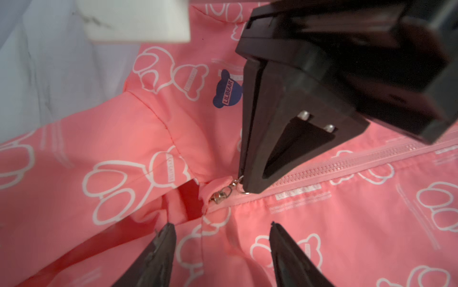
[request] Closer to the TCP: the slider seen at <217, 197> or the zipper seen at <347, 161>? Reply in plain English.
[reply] Comparing distances from the fingertips to the slider seen at <217, 197> and to the zipper seen at <347, 161>, the shorter one belongs to the slider.
